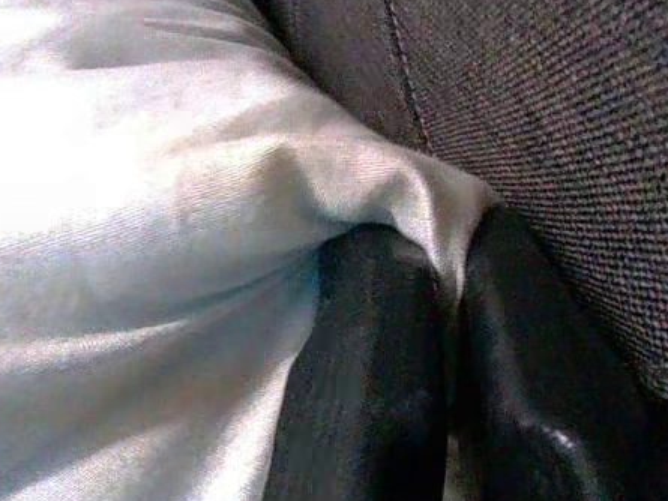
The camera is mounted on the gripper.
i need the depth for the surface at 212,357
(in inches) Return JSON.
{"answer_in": 3.4}
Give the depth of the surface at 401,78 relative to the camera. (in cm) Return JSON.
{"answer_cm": 12.3}
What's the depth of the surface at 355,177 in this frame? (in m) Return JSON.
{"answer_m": 0.079}
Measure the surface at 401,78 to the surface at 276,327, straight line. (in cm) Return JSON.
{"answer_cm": 6.1}
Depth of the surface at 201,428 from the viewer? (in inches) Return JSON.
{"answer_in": 3.3}
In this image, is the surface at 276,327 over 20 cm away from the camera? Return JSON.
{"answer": false}
